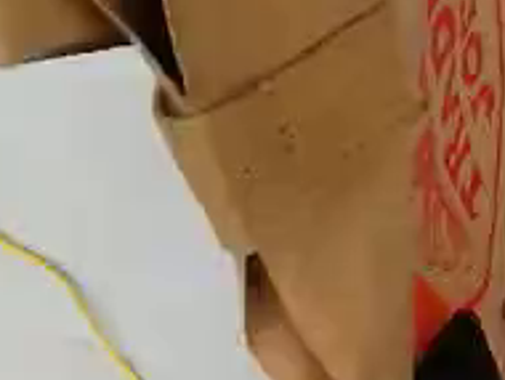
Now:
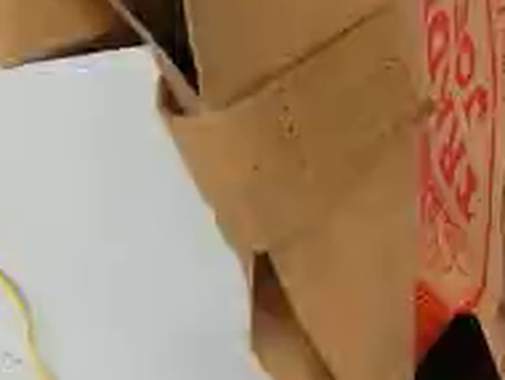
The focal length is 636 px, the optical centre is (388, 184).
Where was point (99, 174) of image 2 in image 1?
[115, 131]
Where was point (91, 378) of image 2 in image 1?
[166, 355]
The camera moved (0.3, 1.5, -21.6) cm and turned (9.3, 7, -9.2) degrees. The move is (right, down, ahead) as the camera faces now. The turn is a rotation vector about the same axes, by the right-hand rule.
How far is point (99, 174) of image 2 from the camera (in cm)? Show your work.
Same point in image 1: (115, 131)
Lens distortion: small
Without the rotation = (115, 131) rotated by (-9.3, -7, 9.2) degrees = (24, 182)
Parallax in x = 24 - 99 = -75 px
Pixels from centre = 24 - 388 = -364 px
Depth = (focal length · move right - pixels from centre · move ahead) / parallax = (636 · 0.3 - (-364) · (-21.6)) / (-75) = (190.8 - 7862.4) / (-75) = -7671.6 / (-75) = 102.3 cm
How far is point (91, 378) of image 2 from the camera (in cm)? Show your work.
Same point in image 1: (166, 355)
Lens distortion: small
Without the rotation = (166, 355) rotated by (-9.3, -7, 9.2) degrees = (22, 435)
Parallax in x = 22 - 91 = -69 px
Pixels from centre = 22 - 388 = -366 px
Depth = (focal length · move right - pixels from centre · move ahead) / parallax = (636 · 0.3 - (-366) · (-21.6)) / (-69) = (190.8 - 7905.6) / (-69) = -7714.8 / (-69) = 111.8 cm
